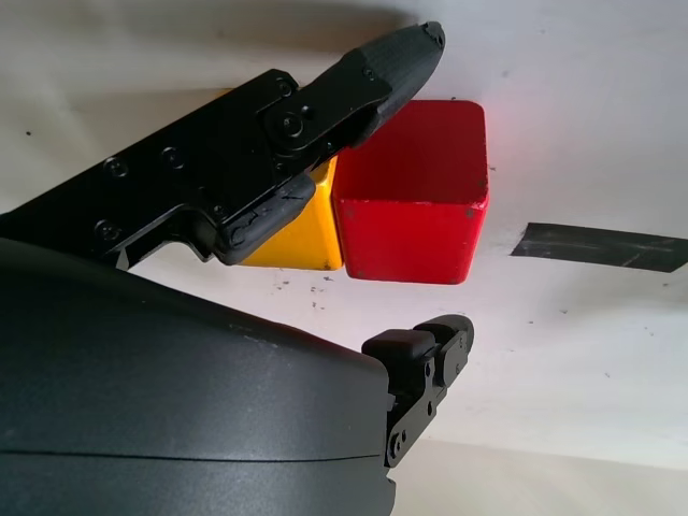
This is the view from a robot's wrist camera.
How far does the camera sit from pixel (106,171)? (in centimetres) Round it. 7 cm
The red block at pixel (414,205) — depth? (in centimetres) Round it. 13 cm
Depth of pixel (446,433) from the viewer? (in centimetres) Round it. 53 cm
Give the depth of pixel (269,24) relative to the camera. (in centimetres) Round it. 14 cm
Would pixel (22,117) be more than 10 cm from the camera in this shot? yes
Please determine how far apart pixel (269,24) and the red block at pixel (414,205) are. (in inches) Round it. 3 in
